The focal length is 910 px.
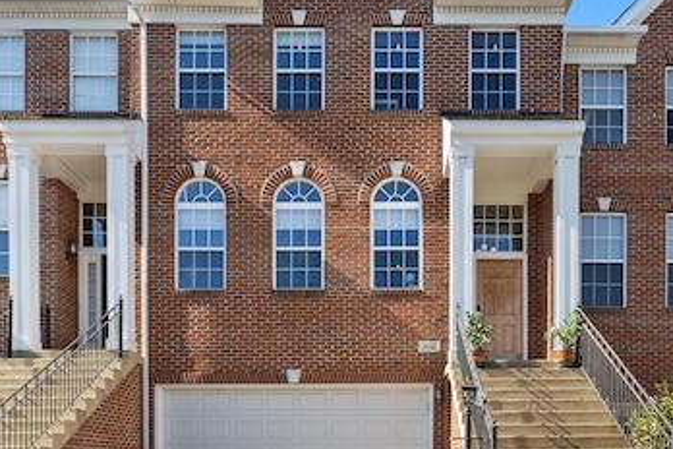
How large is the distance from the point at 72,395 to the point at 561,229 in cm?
816

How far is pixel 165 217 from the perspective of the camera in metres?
16.3

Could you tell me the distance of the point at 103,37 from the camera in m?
17.0

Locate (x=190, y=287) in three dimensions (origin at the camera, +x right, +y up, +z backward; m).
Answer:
(-2.56, -1.10, -16.19)

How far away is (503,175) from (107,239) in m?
7.23

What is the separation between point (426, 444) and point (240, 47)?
25.4 feet

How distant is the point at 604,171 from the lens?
16783 mm

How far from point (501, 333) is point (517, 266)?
4.39 feet

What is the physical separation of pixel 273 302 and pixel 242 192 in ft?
6.67

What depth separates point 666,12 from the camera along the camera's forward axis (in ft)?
55.1

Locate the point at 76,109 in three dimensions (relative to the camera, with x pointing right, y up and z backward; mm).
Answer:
(-4761, 2119, -16997)

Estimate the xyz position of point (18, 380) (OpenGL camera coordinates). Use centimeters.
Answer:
(-492, -241, -1446)

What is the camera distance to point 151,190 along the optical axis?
16265mm

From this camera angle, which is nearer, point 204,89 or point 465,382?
point 465,382

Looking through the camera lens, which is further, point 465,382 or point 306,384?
point 306,384

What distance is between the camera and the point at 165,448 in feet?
52.6

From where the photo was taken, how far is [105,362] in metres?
15.0

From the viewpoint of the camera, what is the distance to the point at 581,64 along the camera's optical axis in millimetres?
16913

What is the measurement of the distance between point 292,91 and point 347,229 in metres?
2.67

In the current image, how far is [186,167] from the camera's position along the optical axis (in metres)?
16.2

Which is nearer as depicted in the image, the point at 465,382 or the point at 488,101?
the point at 465,382
